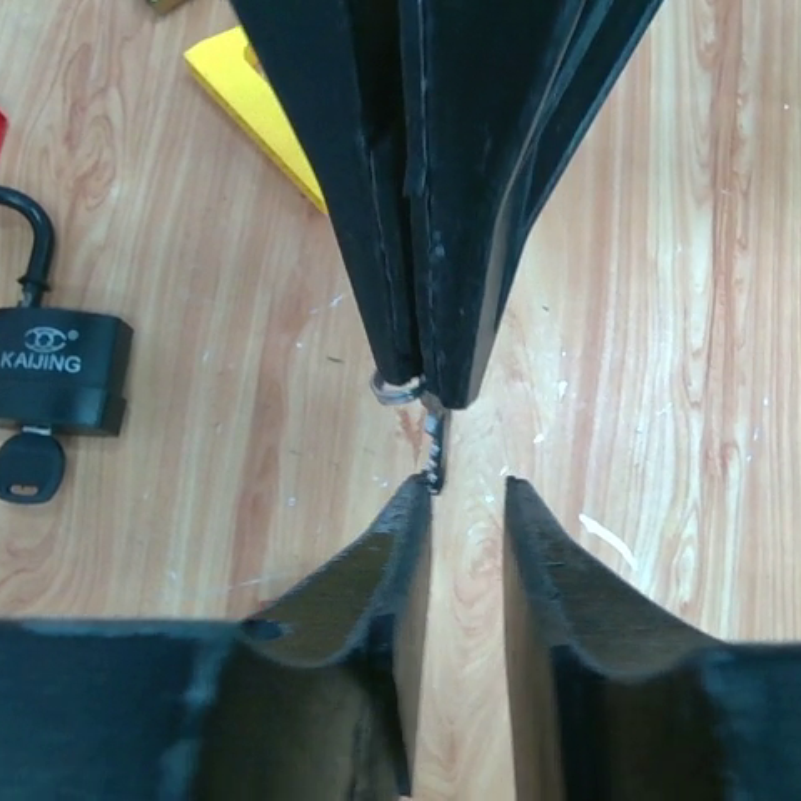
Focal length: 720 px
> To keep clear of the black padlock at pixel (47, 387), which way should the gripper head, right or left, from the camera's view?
Right
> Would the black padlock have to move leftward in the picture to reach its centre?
No
